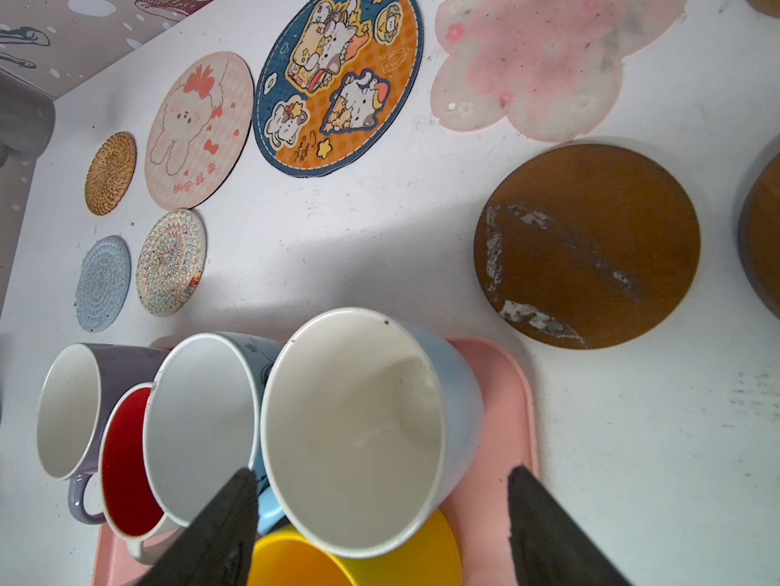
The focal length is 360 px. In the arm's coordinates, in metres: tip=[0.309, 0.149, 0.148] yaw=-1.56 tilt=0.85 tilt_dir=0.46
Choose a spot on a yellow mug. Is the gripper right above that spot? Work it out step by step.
Yellow mug: pixel (359, 578)
Spot straight below the gripper: (486, 433)
Error right in the picture ~ -0.028 m
Error up in the picture ~ -0.039 m
Picture right, in the arm's axes = (cos(yaw), sin(yaw)) = (cos(-1.56), sin(-1.56)) = (0.011, -1.000)
Picture up, in the arm's axes = (-sin(yaw), cos(yaw)) = (1.000, 0.011)
Move = error right * picture right + error up * picture up = -0.028 * (0.011, -1.000) + (-0.039) * (1.000, 0.011) = (-0.039, 0.028) m
Target = tip + move = (0.309, 0.149) + (-0.039, 0.028) = (0.270, 0.177) m
Length of the move = sqrt((-0.039)**2 + 0.028**2) = 0.048 m
Lined up (within 0.02 m)? 0.048 >= 0.02, so no
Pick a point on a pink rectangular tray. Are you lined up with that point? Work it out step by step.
Pink rectangular tray: pixel (475, 513)
Spot straight below the gripper: (486, 433)
Error right in the picture ~ -0.009 m
Error up in the picture ~ -0.040 m
Picture right, in the arm's axes = (cos(yaw), sin(yaw)) = (cos(-1.56), sin(-1.56)) = (0.011, -1.000)
Picture up, in the arm's axes = (-sin(yaw), cos(yaw)) = (1.000, 0.011)
Move = error right * picture right + error up * picture up = -0.009 * (0.011, -1.000) + (-0.040) * (1.000, 0.011) = (-0.040, 0.009) m
Target = tip + move = (0.309, 0.149) + (-0.040, 0.009) = (0.269, 0.158) m
Length of the move = sqrt((-0.040)**2 + 0.009**2) = 0.041 m
Lined up (within 0.02 m)? 0.041 >= 0.02, so no
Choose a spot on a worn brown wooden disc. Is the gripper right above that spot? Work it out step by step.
Worn brown wooden disc: pixel (587, 239)
Spot straight below the gripper: (486, 433)
Error right in the picture ~ 0.063 m
Error up in the picture ~ 0.096 m
Picture right, in the arm's axes = (cos(yaw), sin(yaw)) = (cos(-1.56), sin(-1.56)) = (0.011, -1.000)
Picture up, in the arm's axes = (-sin(yaw), cos(yaw)) = (1.000, 0.011)
Move = error right * picture right + error up * picture up = 0.063 * (0.011, -1.000) + 0.096 * (1.000, 0.011) = (0.097, -0.062) m
Target = tip + move = (0.309, 0.149) + (0.097, -0.062) = (0.406, 0.087) m
Length of the move = sqrt(0.097**2 + (-0.062)**2) = 0.115 m
Lined up (within 0.02 m)? 0.115 >= 0.02, so no
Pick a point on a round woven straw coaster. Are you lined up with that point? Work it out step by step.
Round woven straw coaster: pixel (172, 258)
Spot straight below the gripper: (486, 433)
Error right in the picture ~ -0.307 m
Error up in the picture ~ 0.143 m
Picture right, in the arm's axes = (cos(yaw), sin(yaw)) = (cos(-1.56), sin(-1.56)) = (0.011, -1.000)
Picture up, in the arm's axes = (-sin(yaw), cos(yaw)) = (1.000, 0.011)
Move = error right * picture right + error up * picture up = -0.307 * (0.011, -1.000) + 0.143 * (1.000, 0.011) = (0.140, 0.309) m
Target = tip + move = (0.309, 0.149) + (0.140, 0.309) = (0.449, 0.458) m
Length of the move = sqrt(0.140**2 + 0.309**2) = 0.339 m
Lined up (within 0.02 m)? 0.339 >= 0.02, so no
